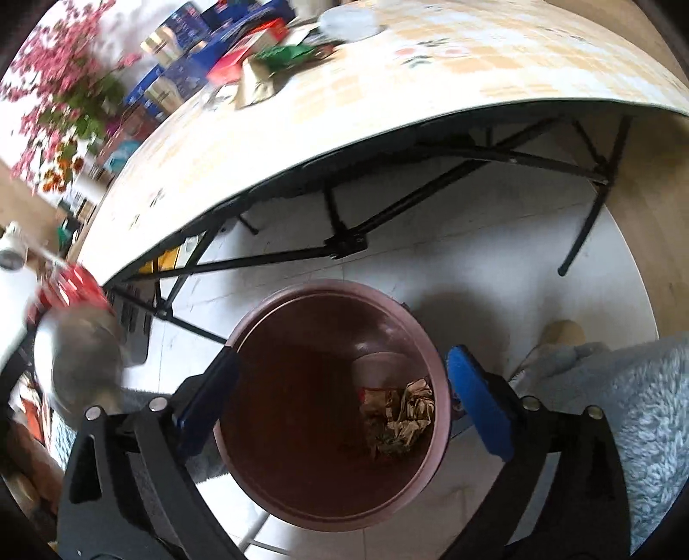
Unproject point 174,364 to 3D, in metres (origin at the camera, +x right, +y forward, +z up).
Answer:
(-0.637, 0.799, -0.328)

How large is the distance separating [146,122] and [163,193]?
0.82 meters

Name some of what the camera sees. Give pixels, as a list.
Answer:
- can (69, 293)

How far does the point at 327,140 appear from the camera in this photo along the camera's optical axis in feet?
0.39

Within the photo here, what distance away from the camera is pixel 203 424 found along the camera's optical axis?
7.0 cm

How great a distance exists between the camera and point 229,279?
854 millimetres

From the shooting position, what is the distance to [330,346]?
0.39 m

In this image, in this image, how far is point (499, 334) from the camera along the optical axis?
0.48 m

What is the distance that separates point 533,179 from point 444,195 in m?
0.28

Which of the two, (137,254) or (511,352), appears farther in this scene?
(511,352)

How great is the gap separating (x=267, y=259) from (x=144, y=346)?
3.370 ft

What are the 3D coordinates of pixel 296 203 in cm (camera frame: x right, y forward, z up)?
(-16.6, 87.2, 24.6)

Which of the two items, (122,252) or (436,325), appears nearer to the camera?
(122,252)

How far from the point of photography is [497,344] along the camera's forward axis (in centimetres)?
47.1

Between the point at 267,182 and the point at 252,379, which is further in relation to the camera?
the point at 252,379

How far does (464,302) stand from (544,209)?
0.35 metres

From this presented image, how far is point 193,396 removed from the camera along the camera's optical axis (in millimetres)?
71

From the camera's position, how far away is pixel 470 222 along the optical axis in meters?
0.61
